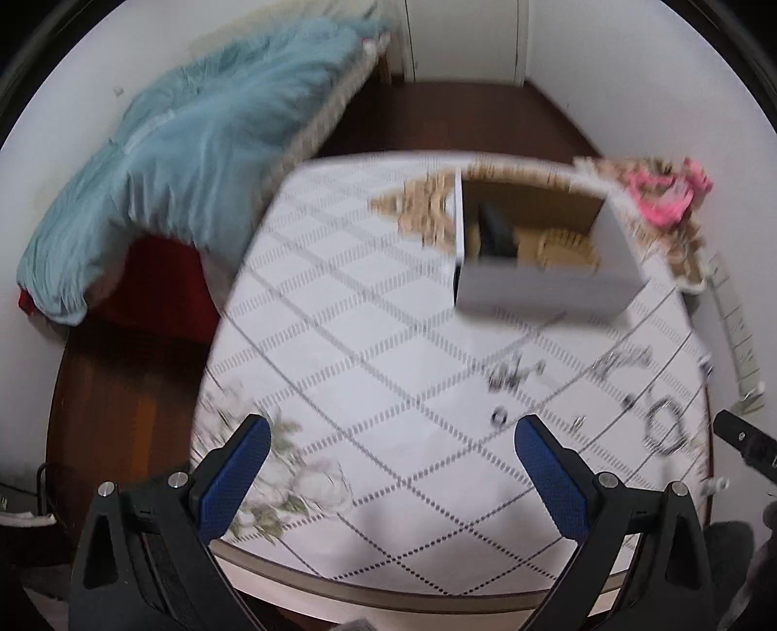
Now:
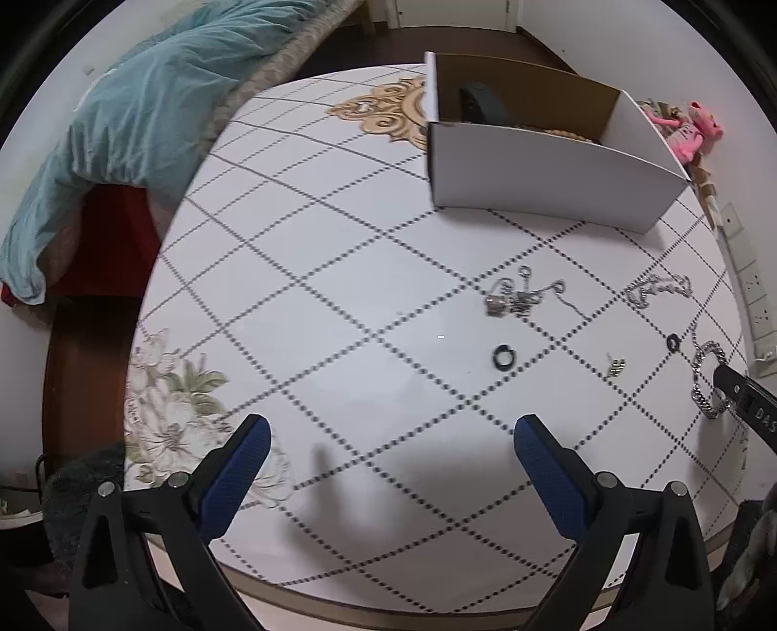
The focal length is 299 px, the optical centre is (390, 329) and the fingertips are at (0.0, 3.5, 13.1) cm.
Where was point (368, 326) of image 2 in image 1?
[408, 393]
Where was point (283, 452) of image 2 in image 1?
[345, 478]
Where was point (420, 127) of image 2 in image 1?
[445, 231]
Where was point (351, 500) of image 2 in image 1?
[394, 512]
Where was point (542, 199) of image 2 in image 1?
[534, 300]
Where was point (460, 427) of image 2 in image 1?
[469, 462]
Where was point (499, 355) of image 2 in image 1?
[496, 415]
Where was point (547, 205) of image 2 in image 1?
[538, 304]
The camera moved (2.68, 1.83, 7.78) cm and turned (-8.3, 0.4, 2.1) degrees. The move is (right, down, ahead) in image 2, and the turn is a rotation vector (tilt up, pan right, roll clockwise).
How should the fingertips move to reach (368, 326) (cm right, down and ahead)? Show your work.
Match in image 1: (408, 393)
Lens distortion: small
With the camera's turn undone = (408, 393) rotated by (8.3, -0.4, -2.1) degrees = (407, 348)
Shift in x = 407 - 368 = 39 px
Pixels from centre = 407 - 390 = 17 px
Depth = (focal length * move right - pixels from centre * move ahead) / shift = (299 * 2.68 - 17 * 7.78) / 39 = (801.32 - 132.26) / 39 = 669.06 / 39 = 17.2 cm
Right of the camera = (x - centre x) * depth / focal length = (368 - 390) * 17.2 / 299 = -1.3 cm
Down from the camera = (y - centre y) * depth / focal length = (326 - 329) * 17.2 / 299 = -0.2 cm
From the fingertips = (right, down, depth) - fingertips = (-1.3, -0.2, 17.2) - (0.0, 3.5, 13.1) = (-1.3, -3.7, 4.1) cm
Between the fingers? no
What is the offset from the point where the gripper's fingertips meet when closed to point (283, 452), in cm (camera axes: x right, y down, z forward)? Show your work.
Match in image 1: (345, 478)
Lens distortion: too large to triangulate
Estimated depth: about 15.2 cm
Right of the camera: about -6.1 cm
Down from the camera: about 7.0 cm
From the fingertips = (right, down, depth) - fingertips = (-6.1, 7.0, 15.2) - (0.0, 3.5, 13.1) = (-6.1, 3.5, 2.1) cm
Between the fingers? no
